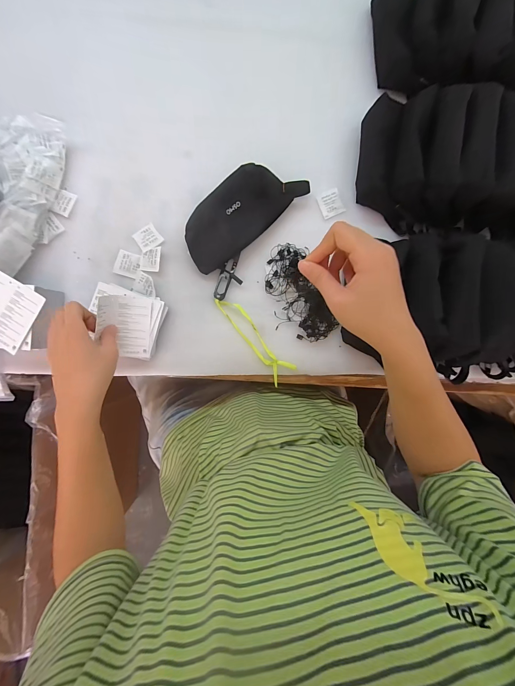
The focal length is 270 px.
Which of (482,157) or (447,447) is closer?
(447,447)

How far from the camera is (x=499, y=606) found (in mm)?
172

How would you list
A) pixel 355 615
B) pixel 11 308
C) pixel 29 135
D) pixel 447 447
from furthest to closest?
pixel 29 135
pixel 11 308
pixel 447 447
pixel 355 615

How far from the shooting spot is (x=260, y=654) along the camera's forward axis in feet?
0.546

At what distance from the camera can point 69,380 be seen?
0.295m

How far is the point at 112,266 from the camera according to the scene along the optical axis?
43.2 centimetres

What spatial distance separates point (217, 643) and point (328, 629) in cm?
7.2

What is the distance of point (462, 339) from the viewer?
35.9 cm

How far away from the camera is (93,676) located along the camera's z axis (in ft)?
0.588

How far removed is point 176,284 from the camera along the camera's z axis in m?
0.428

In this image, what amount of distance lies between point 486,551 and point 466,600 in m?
0.058

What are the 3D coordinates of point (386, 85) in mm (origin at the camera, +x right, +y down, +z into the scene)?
(219, -438, 450)

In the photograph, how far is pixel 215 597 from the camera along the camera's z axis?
0.188 meters

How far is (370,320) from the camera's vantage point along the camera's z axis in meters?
0.227

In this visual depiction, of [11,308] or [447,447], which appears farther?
[11,308]

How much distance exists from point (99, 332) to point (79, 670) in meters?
0.304

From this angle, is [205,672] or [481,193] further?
[481,193]

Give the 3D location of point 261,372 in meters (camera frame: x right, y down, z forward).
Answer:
(0.006, 0.049, 0.429)

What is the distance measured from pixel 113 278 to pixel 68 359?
7.17 inches

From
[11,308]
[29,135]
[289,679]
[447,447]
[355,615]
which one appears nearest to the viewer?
[289,679]

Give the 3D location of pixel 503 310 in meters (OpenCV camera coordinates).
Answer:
(0.330, -0.044, 0.357)

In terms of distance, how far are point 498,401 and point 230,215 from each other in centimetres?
75.0

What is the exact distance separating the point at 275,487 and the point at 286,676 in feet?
0.434
